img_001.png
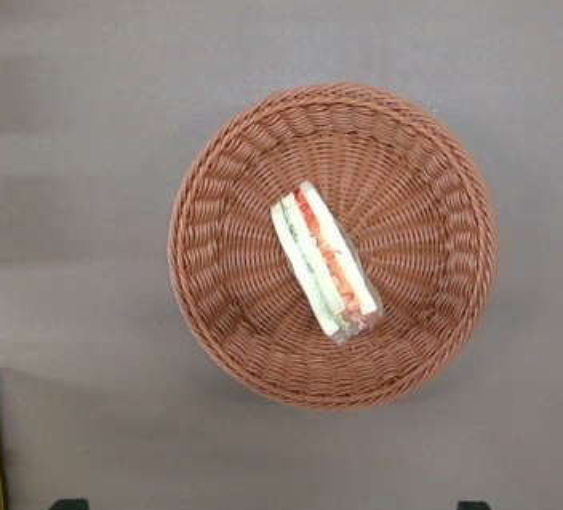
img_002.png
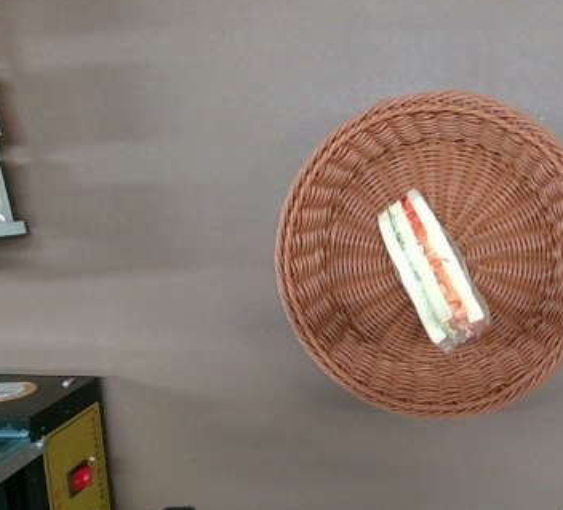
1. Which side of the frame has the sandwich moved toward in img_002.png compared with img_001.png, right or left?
Right
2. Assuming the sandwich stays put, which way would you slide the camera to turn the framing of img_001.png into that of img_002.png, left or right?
Left
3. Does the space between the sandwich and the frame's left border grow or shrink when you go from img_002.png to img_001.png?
Shrink
